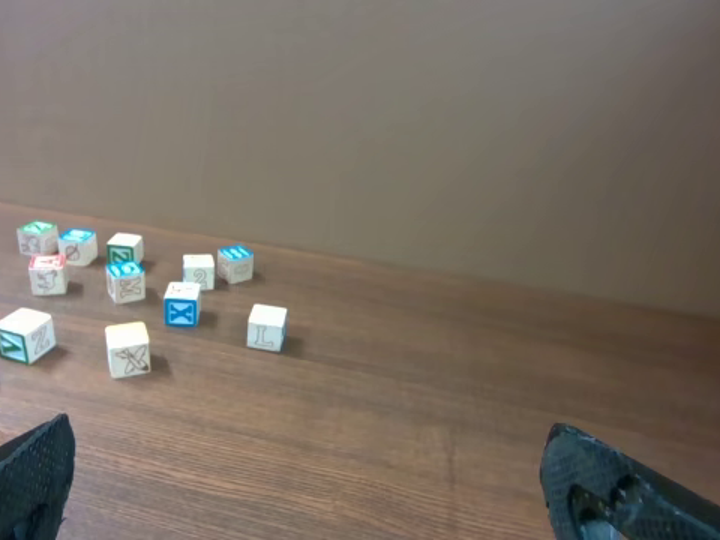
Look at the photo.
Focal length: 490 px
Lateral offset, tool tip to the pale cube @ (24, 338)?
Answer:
Left 21.9 centimeters.
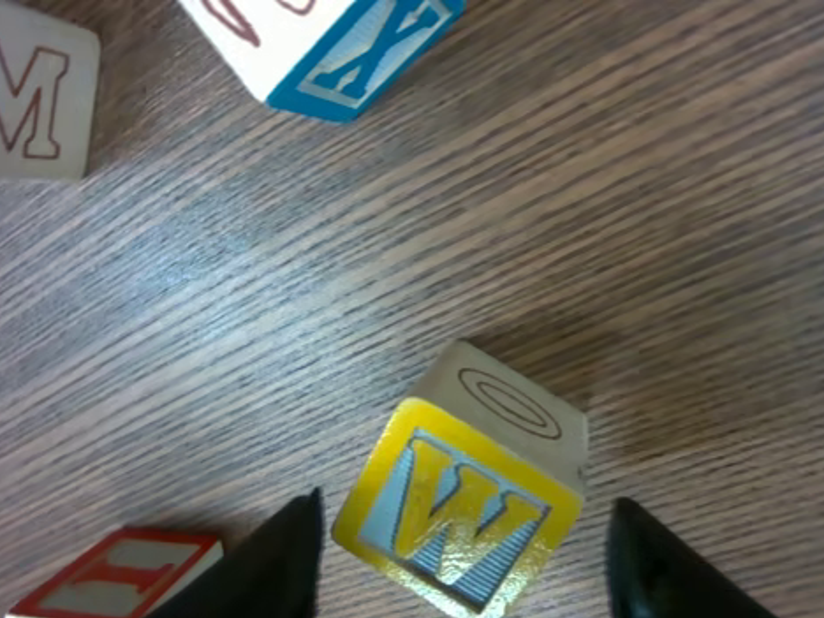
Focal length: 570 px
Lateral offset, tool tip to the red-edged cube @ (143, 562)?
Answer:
Left 7.1 centimeters.
